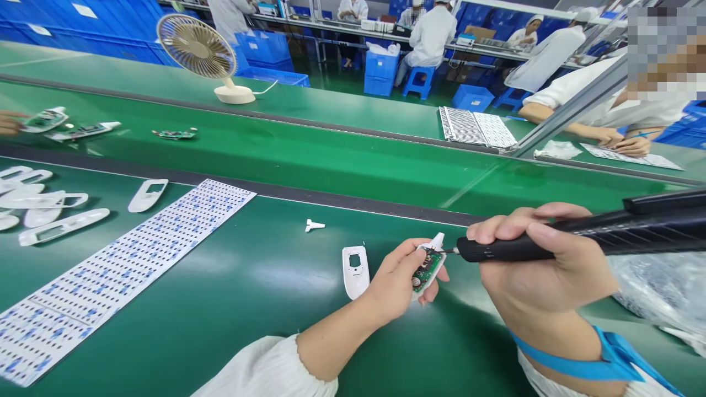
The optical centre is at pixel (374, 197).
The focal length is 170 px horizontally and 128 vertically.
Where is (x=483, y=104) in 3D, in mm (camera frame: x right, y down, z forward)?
(1426, -1618, 2249)

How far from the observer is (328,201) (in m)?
0.346

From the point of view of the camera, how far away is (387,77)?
2240mm

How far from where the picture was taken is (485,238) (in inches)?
6.11

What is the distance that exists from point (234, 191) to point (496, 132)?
32.98 inches

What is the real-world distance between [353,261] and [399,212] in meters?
0.145

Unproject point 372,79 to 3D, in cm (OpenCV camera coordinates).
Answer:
(-3.0, -200.8, 220.3)

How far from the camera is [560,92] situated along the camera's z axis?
2.167 feet

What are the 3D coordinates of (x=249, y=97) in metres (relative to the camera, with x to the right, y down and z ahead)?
(-0.427, -0.445, 0.580)

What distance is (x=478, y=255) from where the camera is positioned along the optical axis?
0.542 ft

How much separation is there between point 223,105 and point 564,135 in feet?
4.299

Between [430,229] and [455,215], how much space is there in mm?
75

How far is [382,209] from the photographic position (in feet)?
1.128

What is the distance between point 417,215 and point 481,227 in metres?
0.181

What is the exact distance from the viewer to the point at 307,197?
34.7 cm

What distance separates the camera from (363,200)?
35.4 centimetres

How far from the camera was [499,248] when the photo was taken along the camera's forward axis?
0.154 meters
